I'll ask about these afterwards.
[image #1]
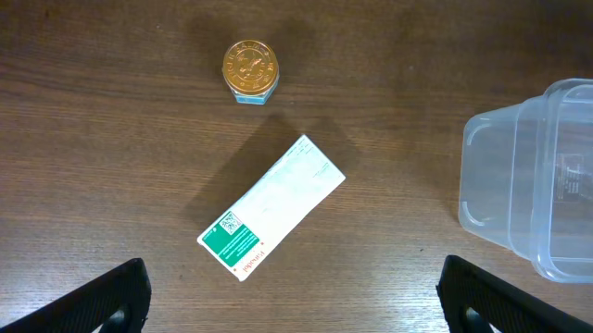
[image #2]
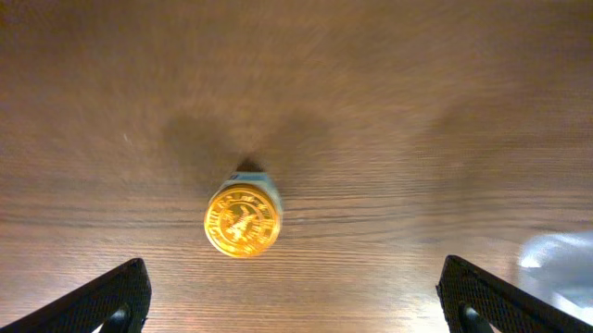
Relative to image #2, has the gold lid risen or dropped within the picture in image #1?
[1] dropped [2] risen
2

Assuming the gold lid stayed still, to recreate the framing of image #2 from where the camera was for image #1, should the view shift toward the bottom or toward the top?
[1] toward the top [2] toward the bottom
1

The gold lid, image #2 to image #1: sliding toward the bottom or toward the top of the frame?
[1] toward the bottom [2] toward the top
2

